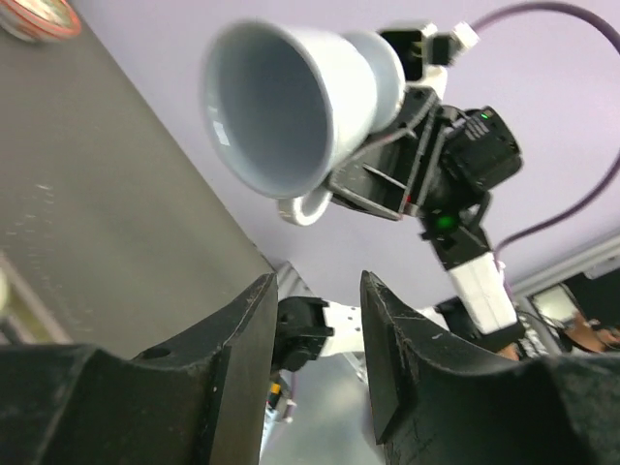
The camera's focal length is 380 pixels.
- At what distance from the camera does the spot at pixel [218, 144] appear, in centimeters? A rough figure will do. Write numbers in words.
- twenty centimetres
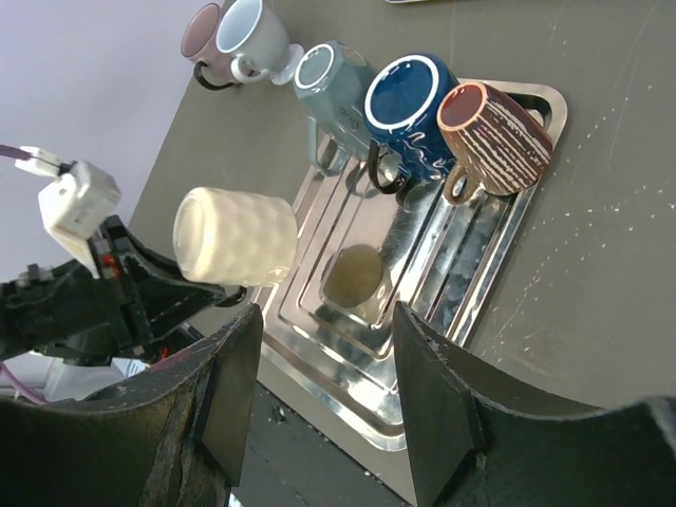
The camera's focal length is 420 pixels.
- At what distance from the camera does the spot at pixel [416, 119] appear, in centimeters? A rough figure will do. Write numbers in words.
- thirty-three centimetres
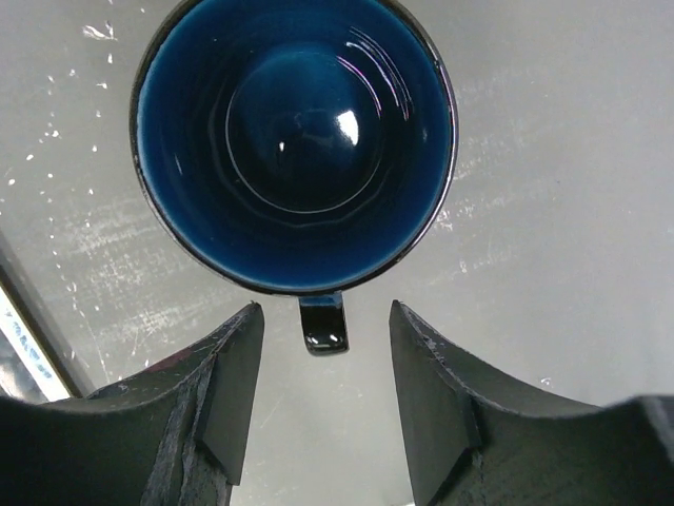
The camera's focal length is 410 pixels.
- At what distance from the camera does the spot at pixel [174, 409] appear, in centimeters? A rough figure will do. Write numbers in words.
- six centimetres
